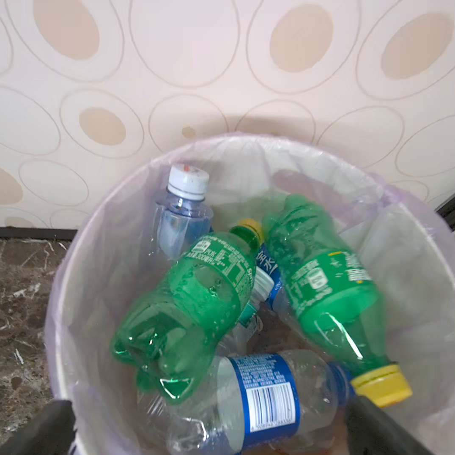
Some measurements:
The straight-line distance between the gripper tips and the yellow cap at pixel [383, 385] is 13.0 cm.
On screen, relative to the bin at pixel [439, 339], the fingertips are lower.
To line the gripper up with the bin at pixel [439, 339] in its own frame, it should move 15.6 cm right and 4.7 cm down.
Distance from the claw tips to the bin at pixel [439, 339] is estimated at 18.2 cm.
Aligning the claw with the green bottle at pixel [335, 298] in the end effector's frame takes 8.7 cm right and 2.5 cm down.
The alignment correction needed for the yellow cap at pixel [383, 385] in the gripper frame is 10.5 cm right and 5.4 cm down.
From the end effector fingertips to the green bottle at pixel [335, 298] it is 13.1 cm.
